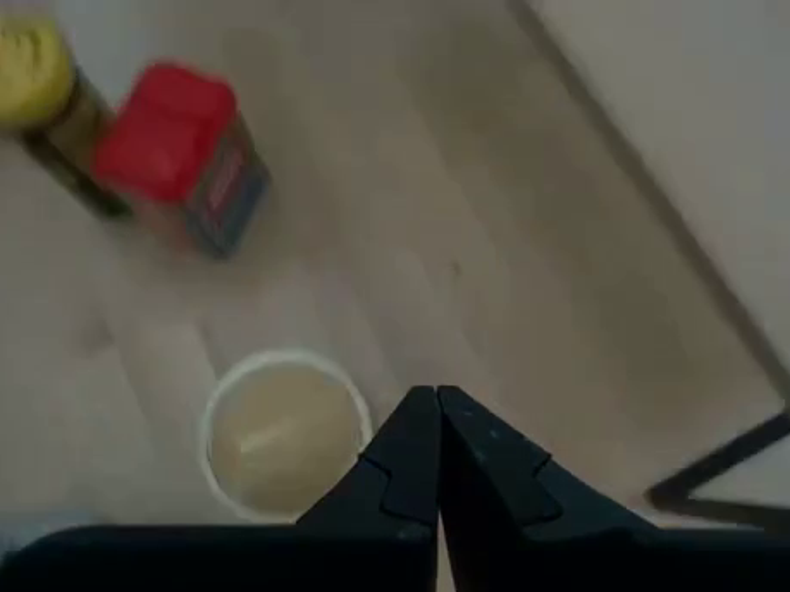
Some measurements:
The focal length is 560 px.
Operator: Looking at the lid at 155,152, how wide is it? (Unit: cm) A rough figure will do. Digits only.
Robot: 5
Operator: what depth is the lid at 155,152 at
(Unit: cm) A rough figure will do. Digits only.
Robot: 25
